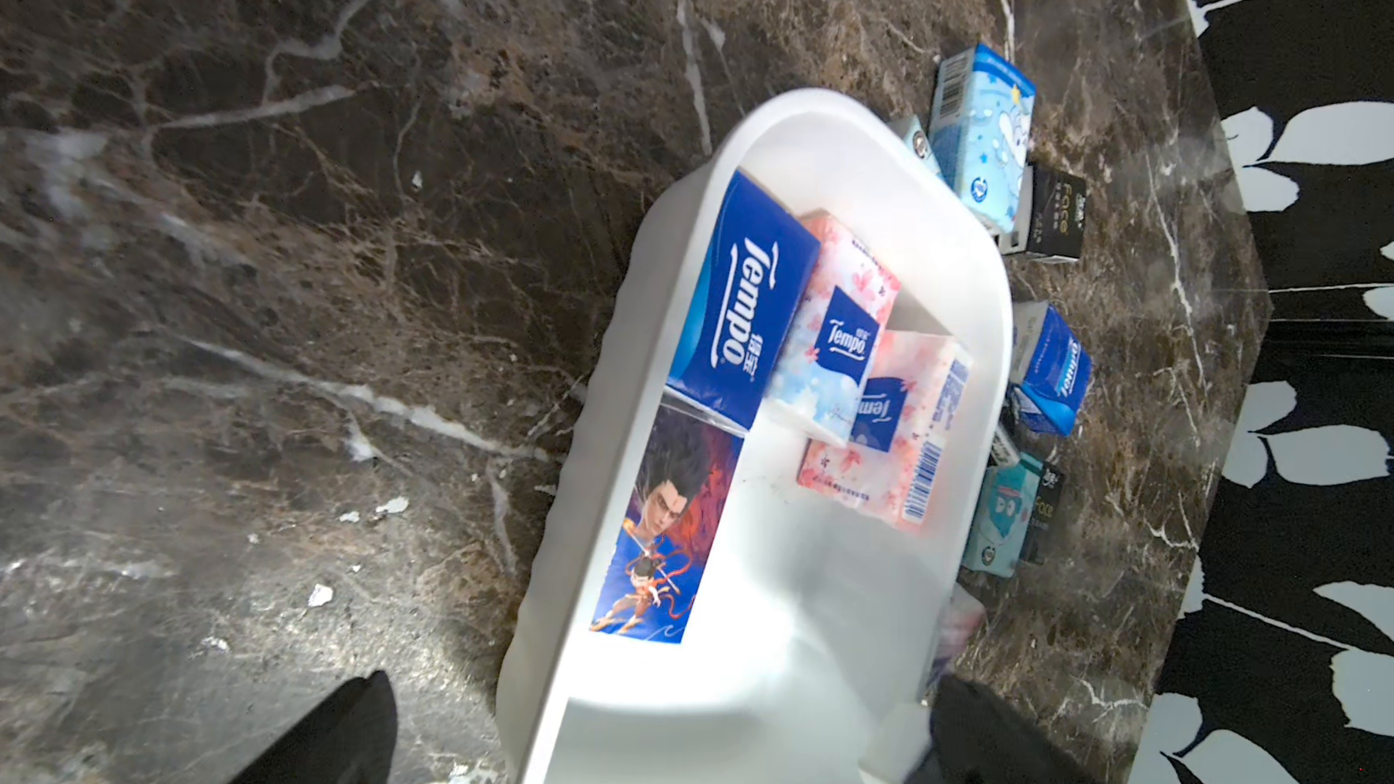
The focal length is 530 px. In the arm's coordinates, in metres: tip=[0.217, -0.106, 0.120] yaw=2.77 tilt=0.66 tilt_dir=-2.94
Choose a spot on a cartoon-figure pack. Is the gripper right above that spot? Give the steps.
Cartoon-figure pack: pixel (661, 527)
Where the gripper would land: (584, 608)
Gap right in the picture ≈ 0.041 m
Gap up in the picture ≈ 0.002 m
Picture right, in the arm's axes = (cos(yaw), sin(yaw)) = (cos(2.77), sin(2.77)) = (-0.932, 0.363)
Picture up, in the arm's axes = (-sin(yaw), cos(yaw)) = (-0.363, -0.932)
Move = gap right × picture right + gap up × picture up = 0.041 × (-0.932, 0.363) + 0.002 × (-0.363, -0.932) = (-0.039, 0.013) m
Goal = tip + move = (0.217, -0.106) + (-0.039, 0.013) = (0.178, -0.093) m
Distance to move = √((-0.039)² + 0.013²) = 0.041 m
Lined up (within 0.02 m)? 0.041 ≥ 0.02, so no
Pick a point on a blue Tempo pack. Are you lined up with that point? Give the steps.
Blue Tempo pack: pixel (742, 298)
Where the gripper would land: (584, 608)
Gap right in the picture ≈ 0.070 m
Gap up in the picture ≈ 0.072 m
Picture right, in the arm's axes = (cos(yaw), sin(yaw)) = (cos(2.77), sin(2.77)) = (-0.932, 0.363)
Picture up, in the arm's axes = (-sin(yaw), cos(yaw)) = (-0.363, -0.932)
Move = gap right × picture right + gap up × picture up = 0.070 × (-0.932, 0.363) + 0.072 × (-0.363, -0.932) = (-0.091, -0.042) m
Goal = tip + move = (0.217, -0.106) + (-0.091, -0.042) = (0.126, -0.148) m
Distance to move = √((-0.091)² + (-0.042)²) = 0.100 m
Lined up (within 0.02 m)? 0.100 ≥ 0.02, so no
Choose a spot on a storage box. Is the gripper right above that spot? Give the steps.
Storage box: pixel (990, 290)
Where the gripper would land: (584, 608)
Gap right in the picture ≈ 0.174 m
Gap up in the picture ≈ 0.076 m
Picture right, in the arm's axes = (cos(yaw), sin(yaw)) = (cos(2.77), sin(2.77)) = (-0.932, 0.363)
Picture up, in the arm's axes = (-sin(yaw), cos(yaw)) = (-0.363, -0.932)
Move = gap right × picture right + gap up × picture up = 0.174 × (-0.932, 0.363) + 0.076 × (-0.363, -0.932) = (-0.190, -0.008) m
Goal = tip + move = (0.217, -0.106) + (-0.190, -0.008) = (0.027, -0.114) m
Distance to move = √((-0.190)² + (-0.008)²) = 0.190 m
Lined up (within 0.02 m)? 0.190 ≥ 0.02, so no
